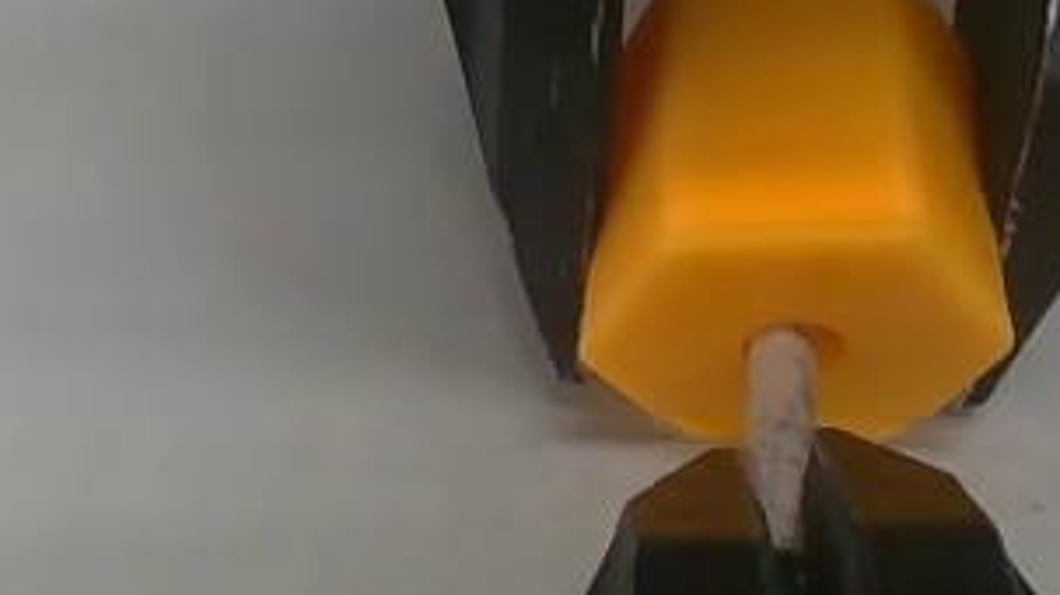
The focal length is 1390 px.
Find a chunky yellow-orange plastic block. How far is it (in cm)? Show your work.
Position in the image: (788, 176)
Edges: (610, 196), (977, 187)
Apparent size = sqrt((977 - 610)^2 + (196 - 187)^2) = 367 px
True size: about 2.7 cm
Distance = focal length * true size / apparent size = 1390 * 2.7 / 367 = 10.2 cm
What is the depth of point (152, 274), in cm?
12.2
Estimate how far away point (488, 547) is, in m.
0.109
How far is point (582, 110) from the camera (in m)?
0.099
